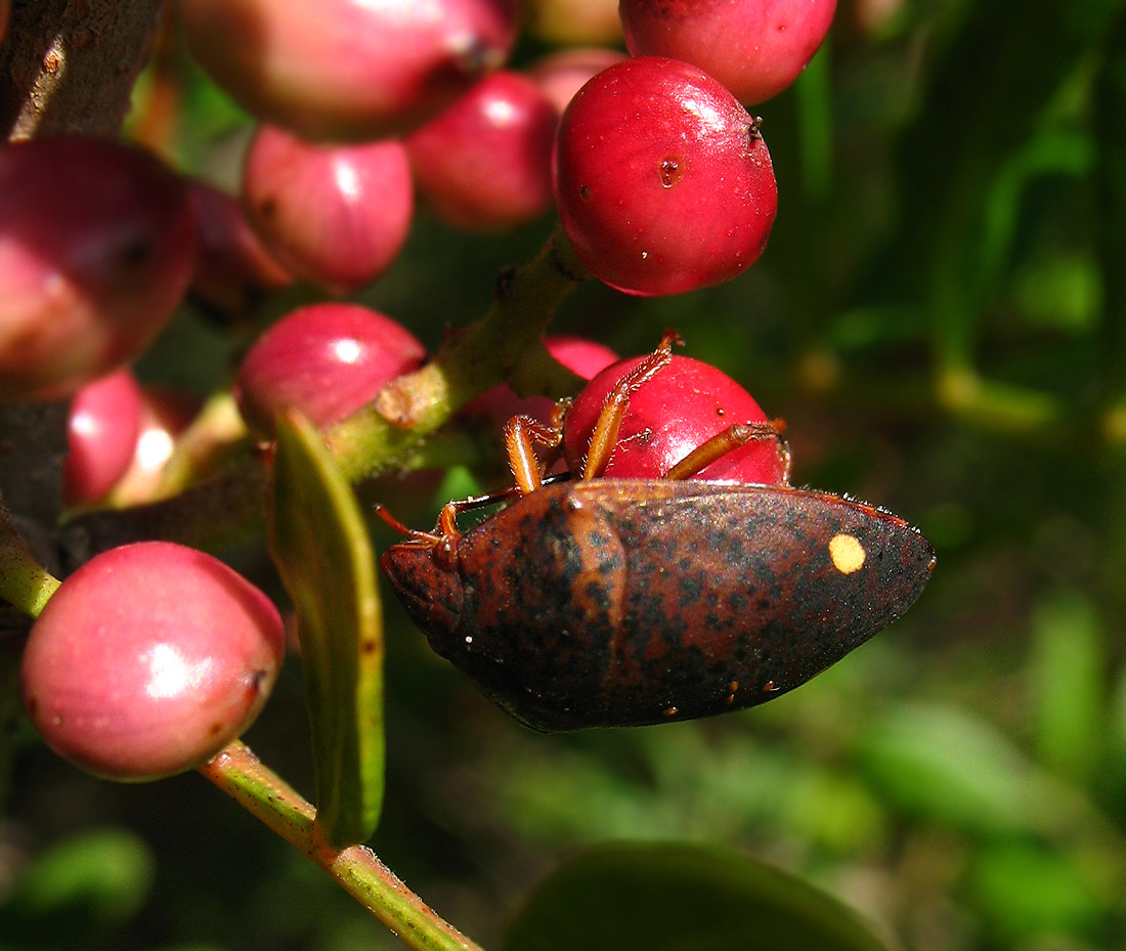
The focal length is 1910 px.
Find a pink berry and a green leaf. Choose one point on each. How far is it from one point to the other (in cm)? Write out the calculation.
Pink berry: at (148, 660), depth ≈ 5.8 cm
Green leaf: at (334, 627), depth ≈ 5.5 cm
Difference in the image plane ≈ 0.6 cm
Depth difference = 5.8 - 5.5 = 0.3 cm
Distance = √(difference in the image plane² + depth difference²) = √(0.6² + 0.3²) = 0.7 cm
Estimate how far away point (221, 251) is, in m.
0.09
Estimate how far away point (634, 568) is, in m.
0.07
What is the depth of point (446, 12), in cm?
6.3
